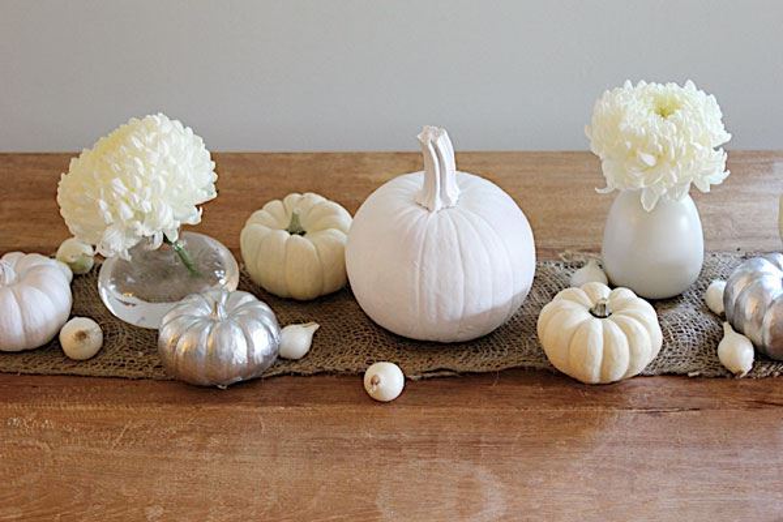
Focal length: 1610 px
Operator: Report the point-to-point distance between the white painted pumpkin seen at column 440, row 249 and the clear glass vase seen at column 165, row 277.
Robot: 215 mm
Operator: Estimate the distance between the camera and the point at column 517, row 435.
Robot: 1082 mm
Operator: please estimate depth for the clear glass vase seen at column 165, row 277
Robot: 1197 mm
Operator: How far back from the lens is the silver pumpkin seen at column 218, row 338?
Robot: 1111 mm
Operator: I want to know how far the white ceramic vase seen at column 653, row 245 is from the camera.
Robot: 1190 mm
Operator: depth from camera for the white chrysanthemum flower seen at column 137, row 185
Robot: 1104 mm
